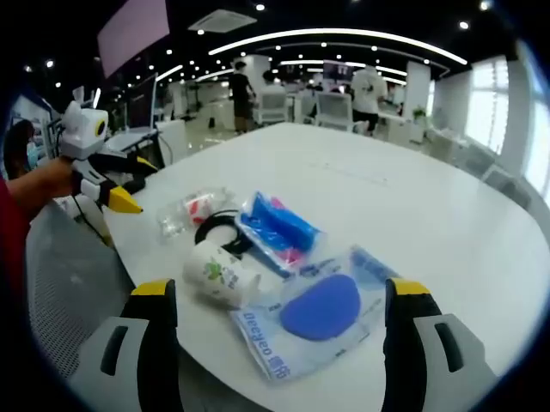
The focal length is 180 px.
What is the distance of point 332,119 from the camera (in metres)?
1.85

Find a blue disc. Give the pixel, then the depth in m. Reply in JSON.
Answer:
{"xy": [318, 309], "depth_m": 0.191}

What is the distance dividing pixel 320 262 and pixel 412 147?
4.00 metres

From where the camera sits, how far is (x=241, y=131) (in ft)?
12.22

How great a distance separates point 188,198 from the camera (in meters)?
0.32

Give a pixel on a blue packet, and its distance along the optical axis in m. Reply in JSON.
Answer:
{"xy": [275, 227], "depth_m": 0.287}

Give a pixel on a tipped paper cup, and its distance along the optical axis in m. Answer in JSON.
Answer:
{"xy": [221, 275], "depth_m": 0.187}

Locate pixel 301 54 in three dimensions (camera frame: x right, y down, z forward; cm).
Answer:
(70.5, -467.2, 431.8)

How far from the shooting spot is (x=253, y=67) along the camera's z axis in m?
4.60

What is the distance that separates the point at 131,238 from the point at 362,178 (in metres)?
0.62

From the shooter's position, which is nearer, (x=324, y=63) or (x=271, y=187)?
(x=271, y=187)

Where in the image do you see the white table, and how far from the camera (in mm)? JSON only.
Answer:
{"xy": [412, 207], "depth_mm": 378}

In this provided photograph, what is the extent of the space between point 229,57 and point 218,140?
3328mm

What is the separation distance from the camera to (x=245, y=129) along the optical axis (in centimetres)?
365.0

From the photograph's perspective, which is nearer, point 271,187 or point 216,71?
point 271,187

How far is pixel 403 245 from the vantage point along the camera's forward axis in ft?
0.93

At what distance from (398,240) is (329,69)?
3304 millimetres

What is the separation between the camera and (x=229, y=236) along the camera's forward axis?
316mm

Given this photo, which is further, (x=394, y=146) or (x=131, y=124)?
(x=394, y=146)

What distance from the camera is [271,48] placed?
414.4cm

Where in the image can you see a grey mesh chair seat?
[61,292]

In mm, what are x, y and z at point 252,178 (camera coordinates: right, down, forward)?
(-74, -69, 501)

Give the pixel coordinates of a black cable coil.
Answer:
(214, 233)
